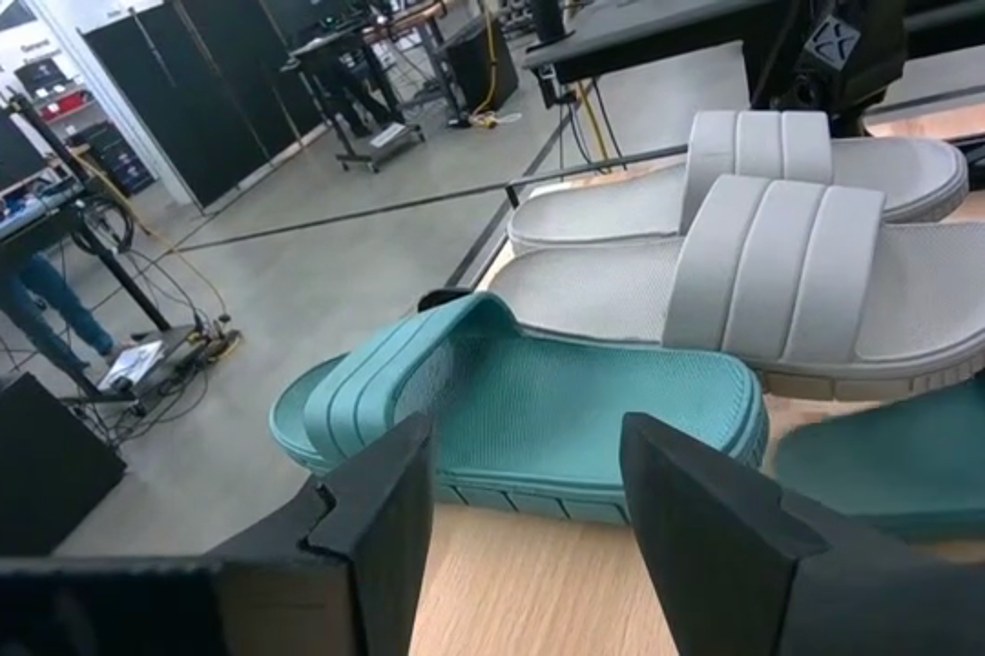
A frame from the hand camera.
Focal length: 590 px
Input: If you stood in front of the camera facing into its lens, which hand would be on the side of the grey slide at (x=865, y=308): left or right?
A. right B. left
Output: B
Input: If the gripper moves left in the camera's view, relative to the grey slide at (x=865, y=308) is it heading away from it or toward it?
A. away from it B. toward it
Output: A
